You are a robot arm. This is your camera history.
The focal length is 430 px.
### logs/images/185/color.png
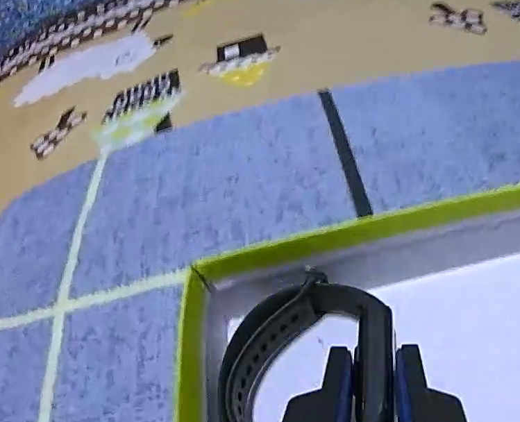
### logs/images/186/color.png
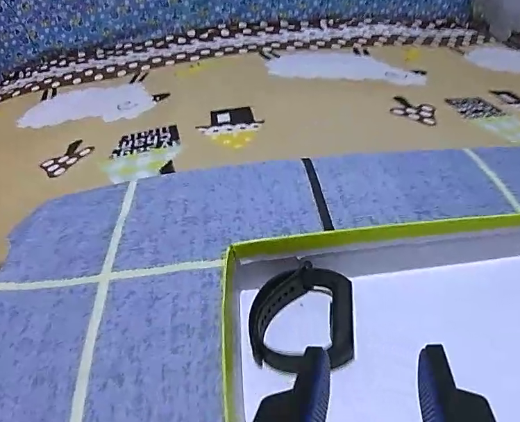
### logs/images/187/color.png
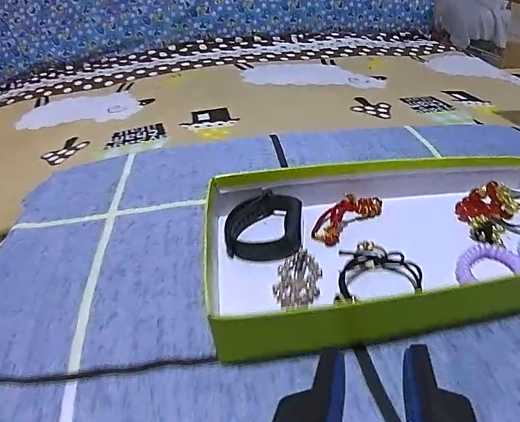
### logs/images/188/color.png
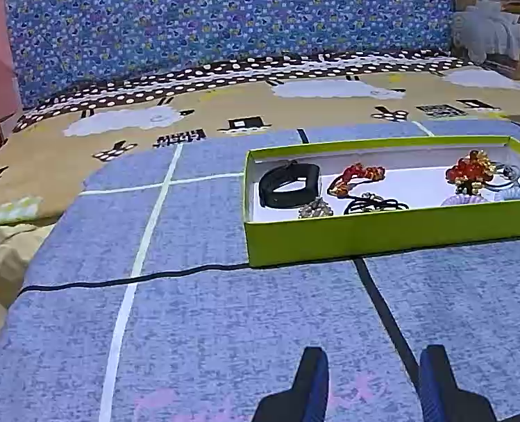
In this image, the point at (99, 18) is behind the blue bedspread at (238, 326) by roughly 108.4 cm.
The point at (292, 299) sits 25.5 cm from the camera.
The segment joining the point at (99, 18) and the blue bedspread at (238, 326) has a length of 143.2 cm.
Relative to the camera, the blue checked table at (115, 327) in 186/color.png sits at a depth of 23.7 cm.
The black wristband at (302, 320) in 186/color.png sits 22.6 cm from the camera.
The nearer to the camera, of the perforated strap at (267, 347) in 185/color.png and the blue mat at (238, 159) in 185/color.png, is the perforated strap.
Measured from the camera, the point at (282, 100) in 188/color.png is 102.6 cm away.
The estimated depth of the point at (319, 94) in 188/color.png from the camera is 106.6 cm.
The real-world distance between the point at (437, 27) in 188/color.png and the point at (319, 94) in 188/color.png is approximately 81.1 cm.
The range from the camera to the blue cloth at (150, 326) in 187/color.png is 23.7 cm.
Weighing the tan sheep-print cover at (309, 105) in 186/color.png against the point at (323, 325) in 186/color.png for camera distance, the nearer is the point at (323, 325) in 186/color.png.
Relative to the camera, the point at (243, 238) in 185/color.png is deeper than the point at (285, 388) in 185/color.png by 5.8 cm.
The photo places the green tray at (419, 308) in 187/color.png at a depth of 20.0 cm.
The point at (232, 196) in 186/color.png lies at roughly 33.9 cm from the camera.
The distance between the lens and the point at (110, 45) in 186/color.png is 120.8 cm.
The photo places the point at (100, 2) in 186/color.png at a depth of 113.0 cm.
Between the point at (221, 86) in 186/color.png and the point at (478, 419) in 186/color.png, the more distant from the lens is the point at (221, 86) in 186/color.png.
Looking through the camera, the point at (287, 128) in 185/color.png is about 24.6 cm away.
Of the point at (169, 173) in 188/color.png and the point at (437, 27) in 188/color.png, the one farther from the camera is the point at (437, 27) in 188/color.png.
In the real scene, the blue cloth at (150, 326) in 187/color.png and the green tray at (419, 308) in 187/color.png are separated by 15.1 cm, point to point.
